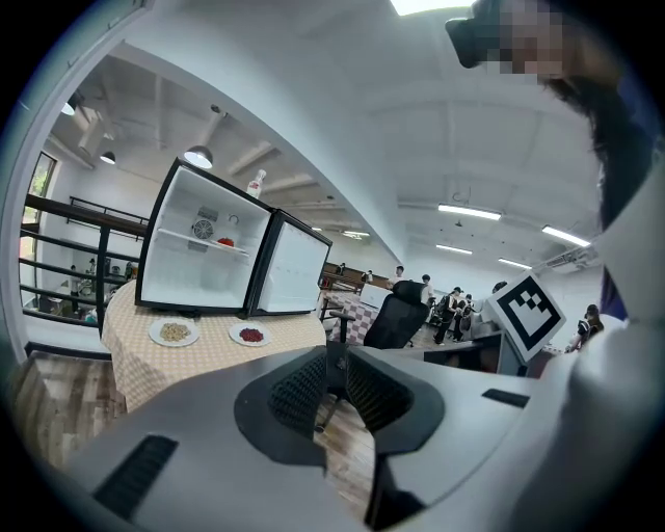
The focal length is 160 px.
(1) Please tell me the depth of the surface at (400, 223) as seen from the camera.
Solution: 468.7 cm
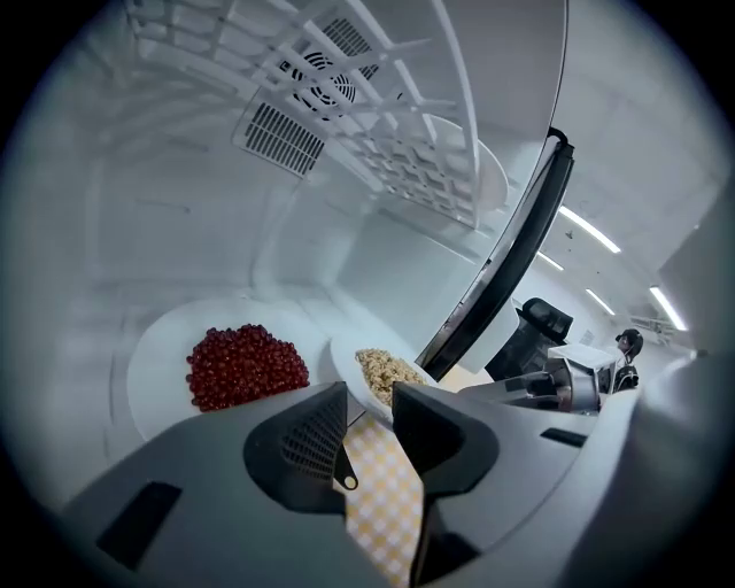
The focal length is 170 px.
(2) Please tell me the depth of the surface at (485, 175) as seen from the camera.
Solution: 10.3 cm
